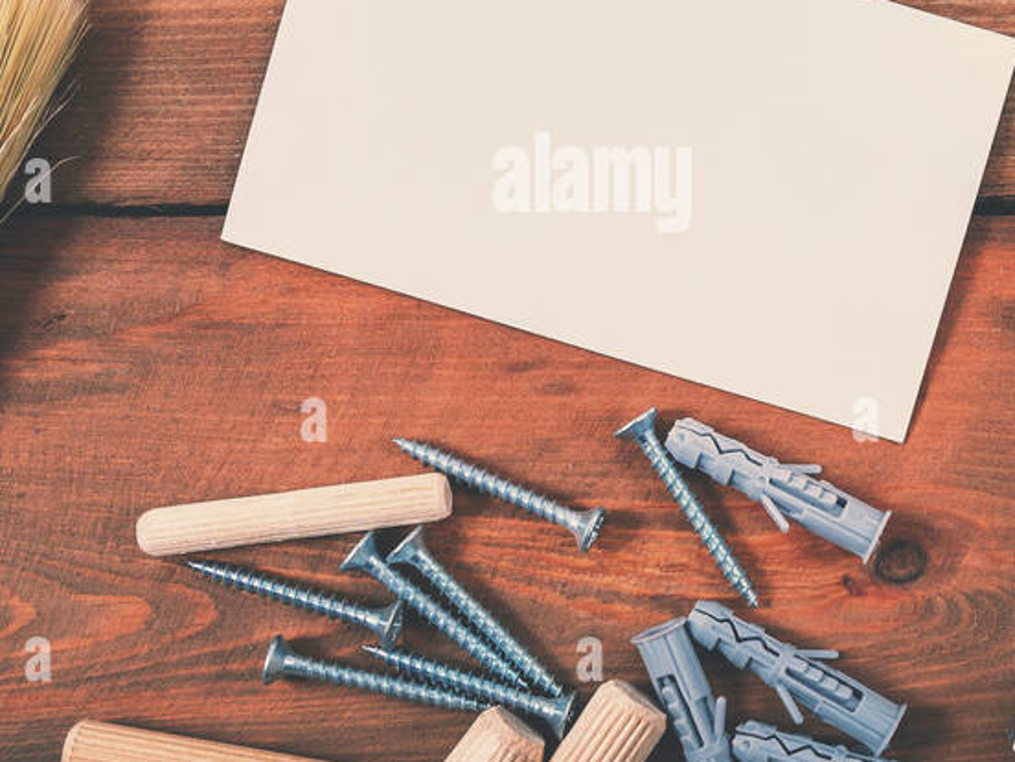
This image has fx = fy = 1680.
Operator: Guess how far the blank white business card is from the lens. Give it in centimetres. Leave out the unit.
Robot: 21.4
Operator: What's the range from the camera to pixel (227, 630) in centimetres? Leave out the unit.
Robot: 21.5
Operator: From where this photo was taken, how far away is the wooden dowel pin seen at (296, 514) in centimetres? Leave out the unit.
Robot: 20.7
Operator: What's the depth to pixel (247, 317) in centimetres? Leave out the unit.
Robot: 21.5
